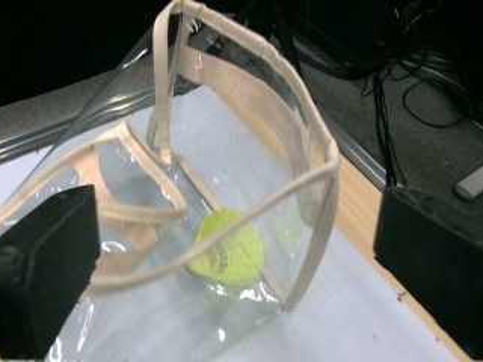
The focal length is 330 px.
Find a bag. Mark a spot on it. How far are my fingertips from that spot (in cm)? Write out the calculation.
Where the fingertips would meet: at (235, 199), depth ≈ 11.2 cm
Bag: at (196, 141), depth ≈ 41.8 cm
Ahead = object depth - fingertip depth = 41.8 - 11.2 = 30.6 cm
Right of the fingertips ≈ -2.4 cm
Down from the fingertips ≈ -5.7 cm
Straight-line distance = sqrt(ahead^2 + right^2 + down^2) = sqrt(30.6^2 + (-2.4)^2 + (-5.7)^2) = 31.2 cm
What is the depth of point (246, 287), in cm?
32.1
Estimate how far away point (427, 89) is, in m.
1.47
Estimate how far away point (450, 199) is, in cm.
115.6
